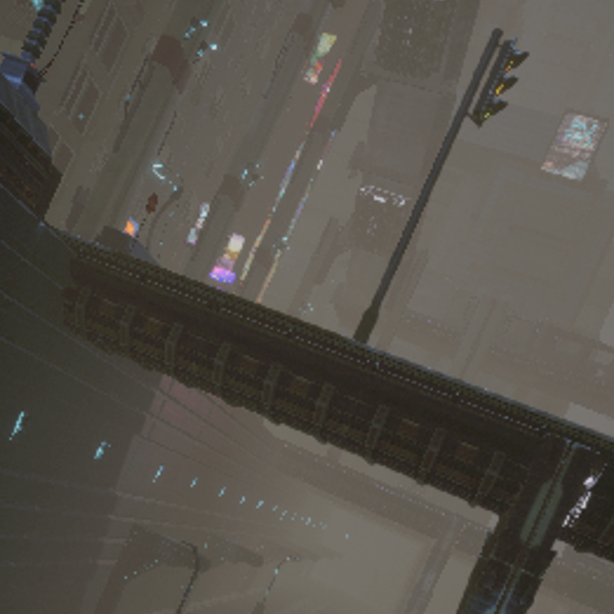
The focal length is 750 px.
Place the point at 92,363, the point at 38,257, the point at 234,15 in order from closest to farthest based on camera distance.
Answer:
the point at 38,257 < the point at 92,363 < the point at 234,15

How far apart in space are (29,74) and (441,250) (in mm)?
70425

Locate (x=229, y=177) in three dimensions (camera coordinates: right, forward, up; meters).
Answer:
(-4.11, 39.99, 6.24)

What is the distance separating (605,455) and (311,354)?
6.81m

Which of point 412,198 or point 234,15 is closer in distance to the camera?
point 234,15

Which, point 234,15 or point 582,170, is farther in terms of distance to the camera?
point 582,170

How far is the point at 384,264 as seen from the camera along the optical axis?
6404cm

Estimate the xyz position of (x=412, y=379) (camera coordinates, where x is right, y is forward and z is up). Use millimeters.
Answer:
(2415, 18044, -1800)

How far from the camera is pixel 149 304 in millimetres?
18723

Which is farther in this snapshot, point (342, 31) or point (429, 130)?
point (342, 31)

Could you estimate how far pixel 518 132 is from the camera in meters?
87.2

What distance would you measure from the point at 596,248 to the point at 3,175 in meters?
72.3

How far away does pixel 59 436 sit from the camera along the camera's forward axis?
2184cm

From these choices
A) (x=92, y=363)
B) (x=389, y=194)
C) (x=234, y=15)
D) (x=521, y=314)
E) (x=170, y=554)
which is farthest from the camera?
(x=521, y=314)

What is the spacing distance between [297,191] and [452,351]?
82.4 feet

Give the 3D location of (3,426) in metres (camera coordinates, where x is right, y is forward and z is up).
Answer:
(-7.97, 18.78, -3.11)

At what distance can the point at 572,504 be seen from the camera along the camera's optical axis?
16.6 metres

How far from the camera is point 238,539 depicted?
50.0 metres

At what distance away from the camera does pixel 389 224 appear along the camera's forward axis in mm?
58226

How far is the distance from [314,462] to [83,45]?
97.7ft

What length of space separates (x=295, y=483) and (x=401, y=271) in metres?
19.3

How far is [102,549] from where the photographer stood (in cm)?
2730

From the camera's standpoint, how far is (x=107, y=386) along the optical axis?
76.6 feet
